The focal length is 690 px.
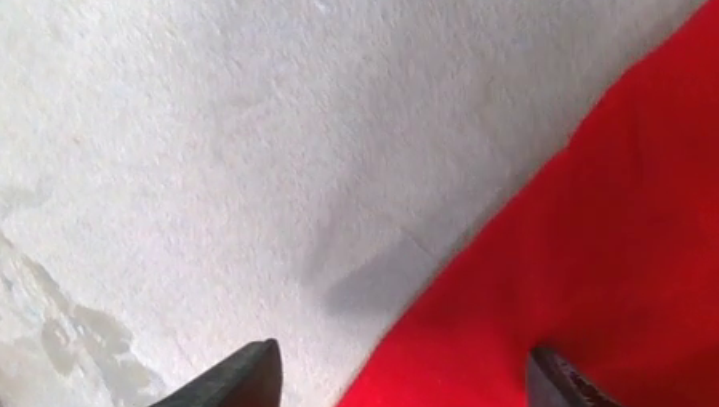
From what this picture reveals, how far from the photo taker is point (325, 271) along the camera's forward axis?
0.507ft

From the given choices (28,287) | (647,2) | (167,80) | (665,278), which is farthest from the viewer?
(28,287)

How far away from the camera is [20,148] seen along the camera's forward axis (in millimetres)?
169

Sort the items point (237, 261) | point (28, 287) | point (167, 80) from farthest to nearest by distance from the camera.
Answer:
point (28, 287) > point (237, 261) > point (167, 80)

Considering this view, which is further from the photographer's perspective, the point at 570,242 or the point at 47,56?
the point at 47,56

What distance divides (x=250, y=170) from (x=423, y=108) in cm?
4.3

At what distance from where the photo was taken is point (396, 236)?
140 mm

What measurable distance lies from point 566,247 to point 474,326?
1.22 inches

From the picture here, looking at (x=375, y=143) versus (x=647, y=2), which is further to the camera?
(x=375, y=143)

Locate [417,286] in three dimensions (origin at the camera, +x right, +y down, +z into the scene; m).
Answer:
(0.013, 0.018, 0.146)

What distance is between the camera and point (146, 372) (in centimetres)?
21.2

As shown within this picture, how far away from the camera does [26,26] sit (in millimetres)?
145

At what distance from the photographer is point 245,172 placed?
0.146 meters

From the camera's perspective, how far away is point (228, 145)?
5.64 inches

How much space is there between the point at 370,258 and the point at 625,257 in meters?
0.053

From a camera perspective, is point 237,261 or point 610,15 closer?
point 610,15

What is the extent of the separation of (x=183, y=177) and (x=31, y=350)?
0.373ft

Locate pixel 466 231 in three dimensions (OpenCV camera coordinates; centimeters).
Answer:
(2.1, 0.5, 13.2)

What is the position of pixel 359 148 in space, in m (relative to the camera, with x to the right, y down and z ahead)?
(0.000, -0.010, 0.130)

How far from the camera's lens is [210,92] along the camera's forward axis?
0.137m

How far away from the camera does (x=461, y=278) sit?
137 millimetres

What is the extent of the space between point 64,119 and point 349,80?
0.070m

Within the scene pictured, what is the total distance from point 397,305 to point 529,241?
0.126ft
